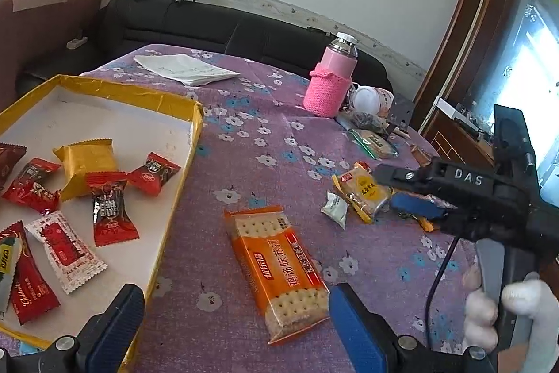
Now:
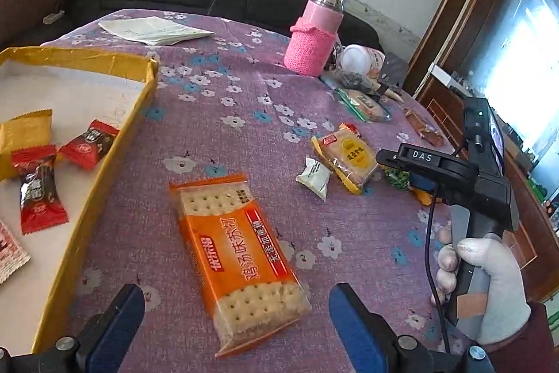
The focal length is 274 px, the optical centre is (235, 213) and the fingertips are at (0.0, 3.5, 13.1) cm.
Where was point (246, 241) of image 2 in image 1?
[288, 257]
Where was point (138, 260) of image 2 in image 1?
[201, 271]
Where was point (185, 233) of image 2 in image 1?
[239, 250]
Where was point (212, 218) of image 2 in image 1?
[261, 239]
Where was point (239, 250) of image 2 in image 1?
[283, 264]
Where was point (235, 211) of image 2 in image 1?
[278, 234]
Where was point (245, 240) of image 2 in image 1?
[287, 257]
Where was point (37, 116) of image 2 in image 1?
[99, 143]
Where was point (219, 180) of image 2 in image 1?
[262, 210]
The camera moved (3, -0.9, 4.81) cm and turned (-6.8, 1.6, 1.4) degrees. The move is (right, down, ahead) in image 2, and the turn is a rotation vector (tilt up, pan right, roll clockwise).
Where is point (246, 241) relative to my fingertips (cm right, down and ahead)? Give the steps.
Match in image 1: (288, 257)
Lens distortion: small
With the camera's turn undone = (288, 257) rotated by (6.8, -1.6, -1.4) degrees = (280, 223)
Parallax in x = 280 - 246 = 34 px
Pixels from centre = 280 - 235 = 45 px
Depth = (focal length × move right - pixels from centre × move ahead) / parallax = (274 × 3 - 45 × 4.81) / 34 = (822 - 216.45) / 34 = 605.55 / 34 = 17.8 cm
Right of the camera = (x - centre x) × depth / focal length = (246 - 235) × 17.8 / 274 = 0.7 cm
Down from the camera = (y - centre y) × depth / focal length = (241 - 213) × 17.8 / 274 = 1.8 cm
Offset = (right, down, depth) - fingertips = (0.7, 1.8, 17.8) - (0.0, 3.5, 13.1) = (0.7, -1.7, 4.7) cm
Between the fingers? no
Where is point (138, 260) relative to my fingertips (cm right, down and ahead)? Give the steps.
Match in image 1: (201, 271)
Lens distortion: too large to triangulate
Depth by eye ≈ 16.3 cm
Right of the camera ≈ -6.2 cm
Down from the camera ≈ 3.0 cm
Offset = (right, down, depth) - fingertips = (-6.2, 3.0, 16.3) - (0.0, 3.5, 13.1) = (-6.2, -0.5, 3.2) cm
Between the fingers? no
